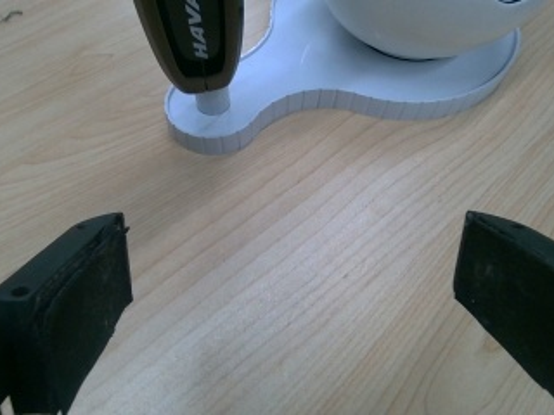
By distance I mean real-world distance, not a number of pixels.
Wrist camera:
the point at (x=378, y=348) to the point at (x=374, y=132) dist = 0.125 m
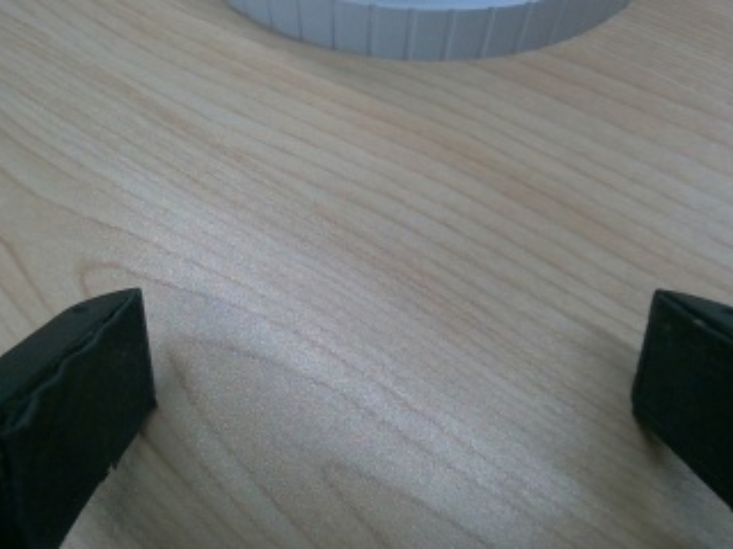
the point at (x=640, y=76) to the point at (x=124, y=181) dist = 0.137 m
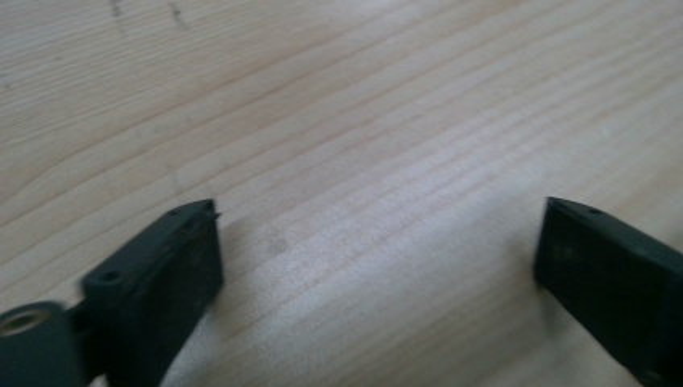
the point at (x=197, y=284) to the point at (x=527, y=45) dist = 0.135 m
